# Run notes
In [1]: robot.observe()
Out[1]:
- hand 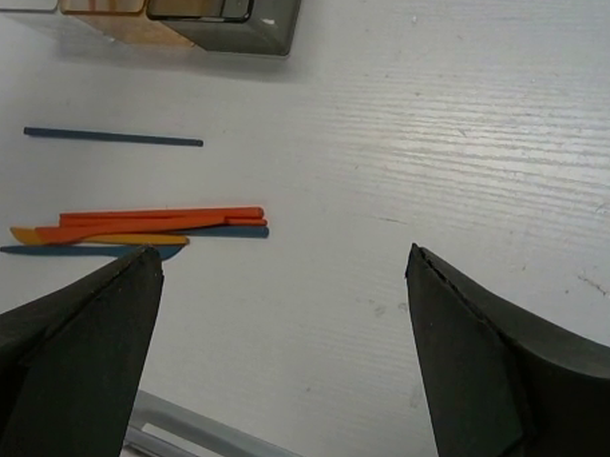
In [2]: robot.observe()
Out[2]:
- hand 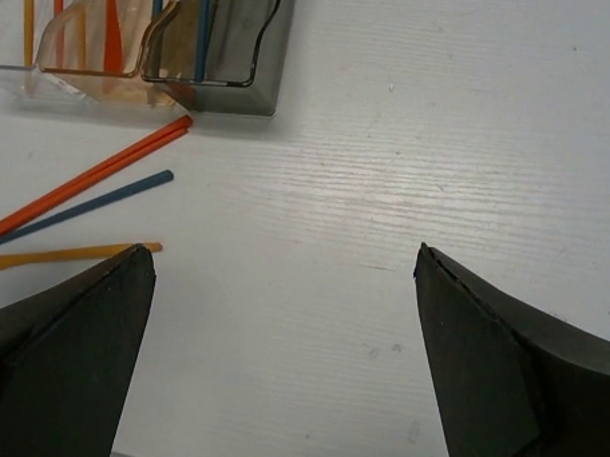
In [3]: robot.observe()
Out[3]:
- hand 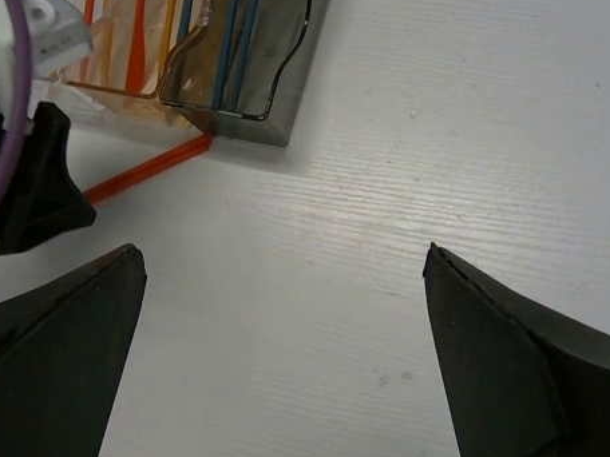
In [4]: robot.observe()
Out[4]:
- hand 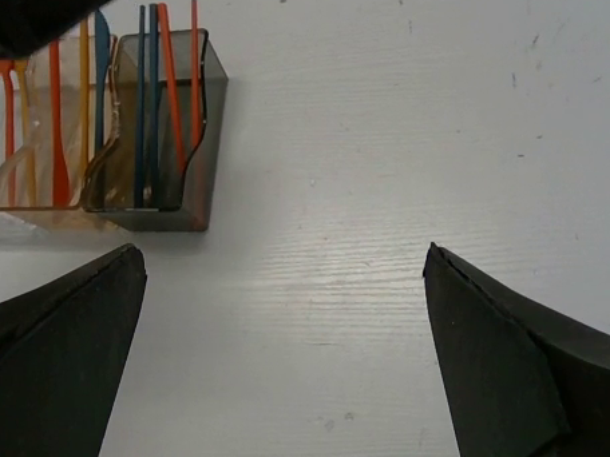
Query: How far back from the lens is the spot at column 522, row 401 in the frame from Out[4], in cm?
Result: Its depth is about 8.6 centimeters.
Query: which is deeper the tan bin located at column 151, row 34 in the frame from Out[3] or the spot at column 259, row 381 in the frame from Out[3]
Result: The tan bin located at column 151, row 34 in the frame from Out[3], I'd say.
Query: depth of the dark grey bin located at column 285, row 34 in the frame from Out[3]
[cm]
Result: Looks like 40.6 centimeters.
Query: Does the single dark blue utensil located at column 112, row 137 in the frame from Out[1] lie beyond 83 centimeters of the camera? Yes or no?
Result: No
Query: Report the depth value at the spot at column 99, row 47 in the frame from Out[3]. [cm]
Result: Close to 40.4 centimeters.
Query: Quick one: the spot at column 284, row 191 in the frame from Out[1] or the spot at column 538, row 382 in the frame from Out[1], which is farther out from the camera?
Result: The spot at column 284, row 191 in the frame from Out[1] is further.
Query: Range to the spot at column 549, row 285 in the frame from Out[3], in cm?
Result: 32.7 centimeters.
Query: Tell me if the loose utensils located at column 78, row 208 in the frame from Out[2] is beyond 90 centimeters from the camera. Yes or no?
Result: No
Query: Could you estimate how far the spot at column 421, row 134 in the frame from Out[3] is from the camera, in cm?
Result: I'd estimate 36.5 centimeters.
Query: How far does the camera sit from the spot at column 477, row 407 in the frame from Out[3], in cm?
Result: Its depth is about 10.8 centimeters.
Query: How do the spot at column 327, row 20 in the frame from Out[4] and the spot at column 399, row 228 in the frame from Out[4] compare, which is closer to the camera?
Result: The spot at column 399, row 228 in the frame from Out[4] is closest.
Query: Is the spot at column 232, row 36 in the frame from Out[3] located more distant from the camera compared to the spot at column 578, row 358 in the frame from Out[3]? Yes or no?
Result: Yes
